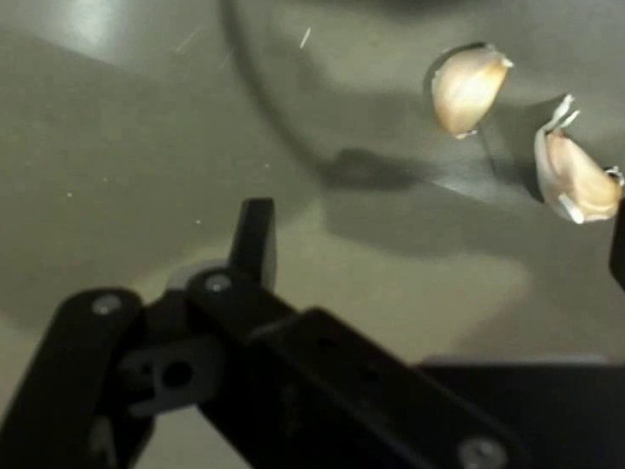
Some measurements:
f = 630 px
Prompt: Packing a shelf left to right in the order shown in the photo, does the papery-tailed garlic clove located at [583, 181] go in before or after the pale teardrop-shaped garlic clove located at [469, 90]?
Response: after

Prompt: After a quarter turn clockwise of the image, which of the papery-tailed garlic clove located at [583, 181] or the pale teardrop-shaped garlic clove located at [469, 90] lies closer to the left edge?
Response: the papery-tailed garlic clove

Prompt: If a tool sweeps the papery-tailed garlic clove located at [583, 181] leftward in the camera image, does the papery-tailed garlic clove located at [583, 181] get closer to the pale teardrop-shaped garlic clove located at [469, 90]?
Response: yes

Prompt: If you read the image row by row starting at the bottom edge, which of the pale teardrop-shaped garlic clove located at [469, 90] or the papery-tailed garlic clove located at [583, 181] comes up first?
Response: the papery-tailed garlic clove

